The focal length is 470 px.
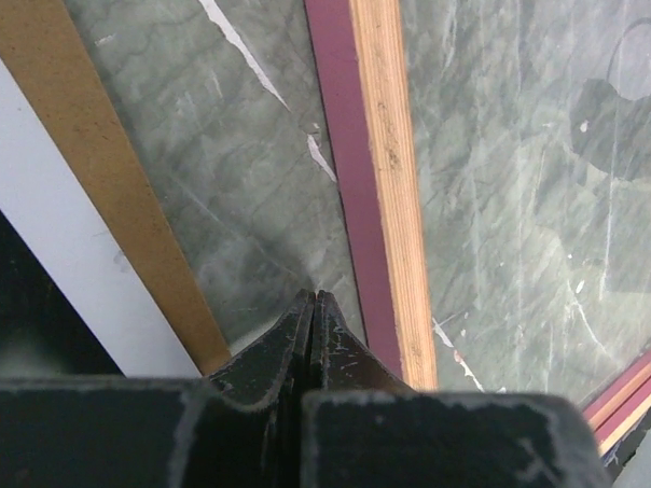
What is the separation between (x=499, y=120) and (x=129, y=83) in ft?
0.445

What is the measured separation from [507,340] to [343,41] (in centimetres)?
17.7

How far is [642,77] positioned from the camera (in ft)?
0.751

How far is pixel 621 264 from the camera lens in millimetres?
281

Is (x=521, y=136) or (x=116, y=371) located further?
(x=521, y=136)

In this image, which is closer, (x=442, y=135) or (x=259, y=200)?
(x=259, y=200)

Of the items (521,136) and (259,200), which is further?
(521,136)

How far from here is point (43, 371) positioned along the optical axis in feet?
0.374

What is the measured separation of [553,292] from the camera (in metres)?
0.247

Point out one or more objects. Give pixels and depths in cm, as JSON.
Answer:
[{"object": "brown backing board", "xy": [85, 165], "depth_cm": 10.5}]

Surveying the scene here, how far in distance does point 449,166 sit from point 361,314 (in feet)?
0.211

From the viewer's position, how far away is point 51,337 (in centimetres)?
11.2

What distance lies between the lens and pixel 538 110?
0.193 meters

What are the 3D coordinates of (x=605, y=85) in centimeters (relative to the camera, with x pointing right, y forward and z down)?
(13.1, 21.3, -7.4)

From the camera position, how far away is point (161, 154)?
0.118m

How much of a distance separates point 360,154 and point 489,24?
0.077 meters

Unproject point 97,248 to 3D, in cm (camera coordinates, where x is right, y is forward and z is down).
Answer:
(-5.4, 11.2, 0.1)

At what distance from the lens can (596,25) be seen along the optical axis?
196 mm
